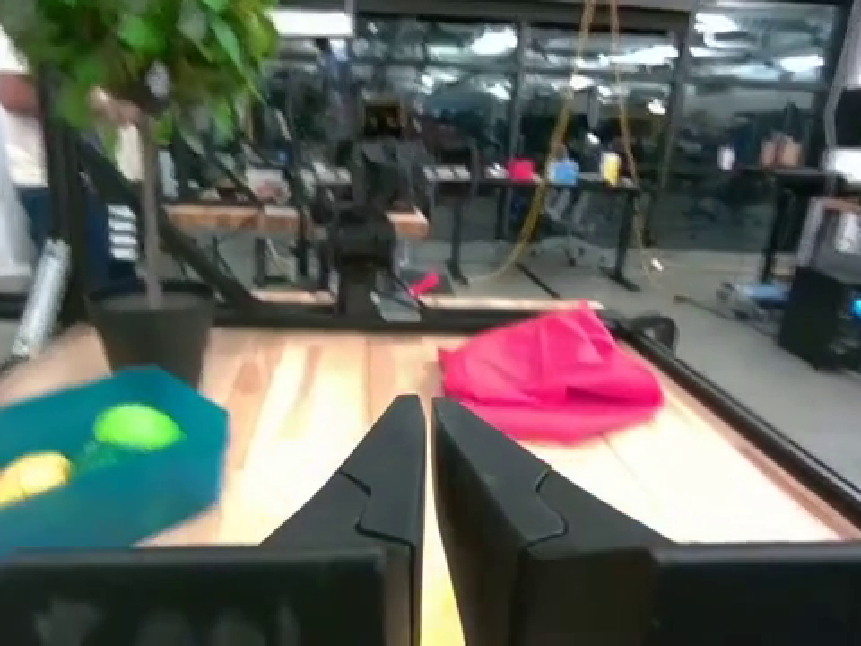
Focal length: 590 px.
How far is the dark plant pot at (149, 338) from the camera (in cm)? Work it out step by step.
Physical span ≈ 10.2 cm
Opposite edges: (91, 312), (207, 337)
Apparent span = sqrt((207 - 91)^2 + (337 - 312)^2) = 119 px
Depth = focal length * physical span / apparent span = 590 * 10.2 / 119 = 50.6 cm
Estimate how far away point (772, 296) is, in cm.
365.7
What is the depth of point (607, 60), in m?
4.35
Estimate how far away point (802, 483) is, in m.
0.47
